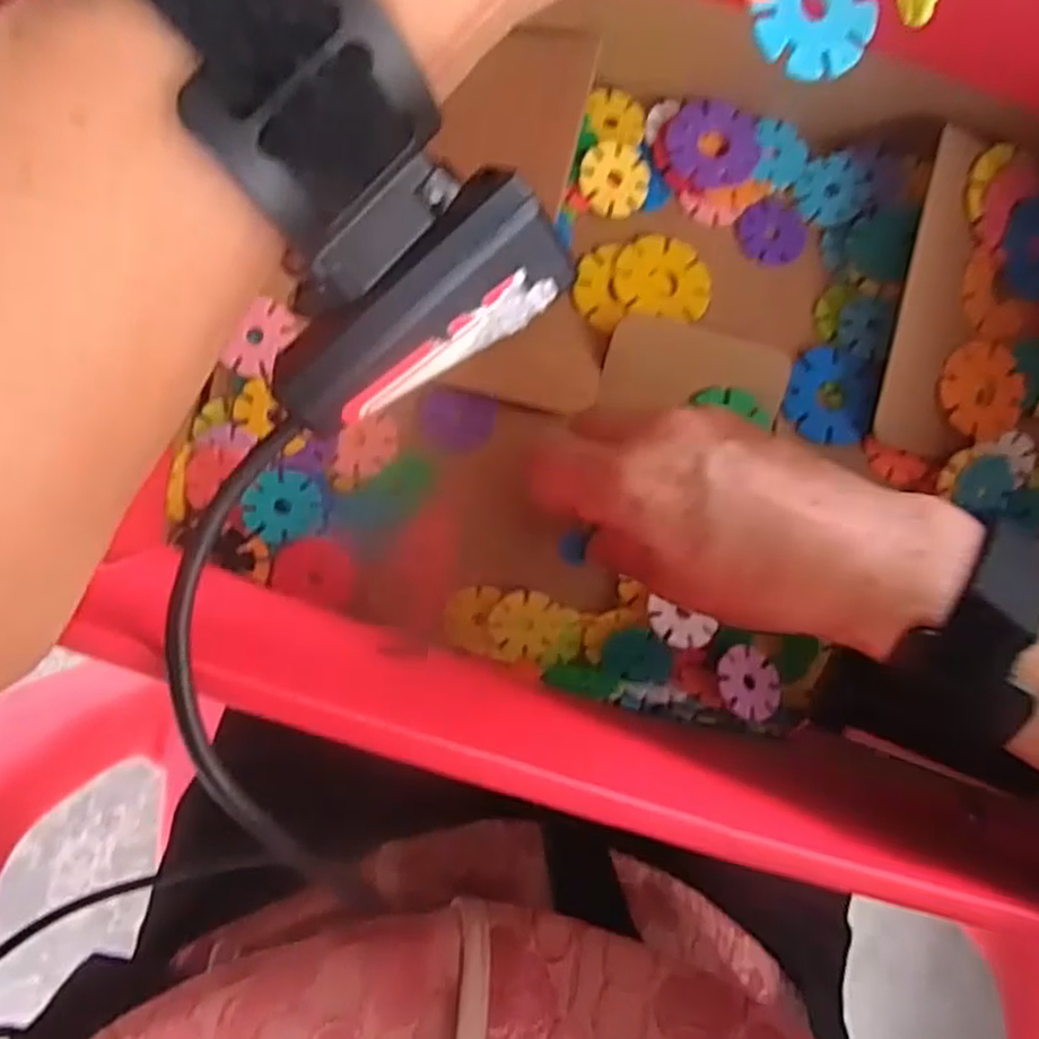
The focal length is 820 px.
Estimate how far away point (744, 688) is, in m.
0.35
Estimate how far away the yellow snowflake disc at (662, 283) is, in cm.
36.1
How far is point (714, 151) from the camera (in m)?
0.37
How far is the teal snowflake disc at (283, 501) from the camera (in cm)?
33.1
